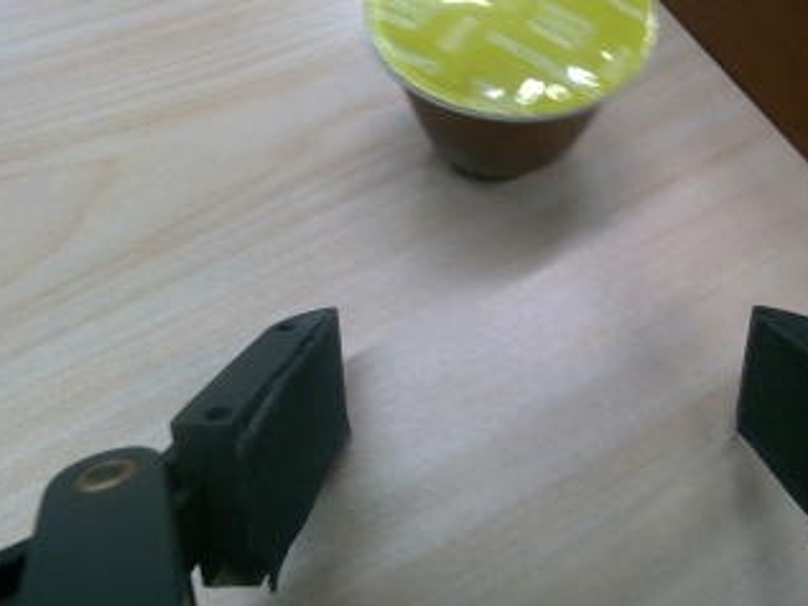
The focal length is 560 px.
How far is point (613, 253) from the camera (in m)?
0.131
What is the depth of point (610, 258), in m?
0.130
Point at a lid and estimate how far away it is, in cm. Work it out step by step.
Pixel: (511, 57)
Edges: (383, 58), (646, 58)
Size in the image = 646 - 383 = 263 px
Physical size ~ 4.2 cm
Distance from the camera = focal length * physical size / size in the image = 560 * 4.2 / 263 = 8.9 cm
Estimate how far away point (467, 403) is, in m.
0.114
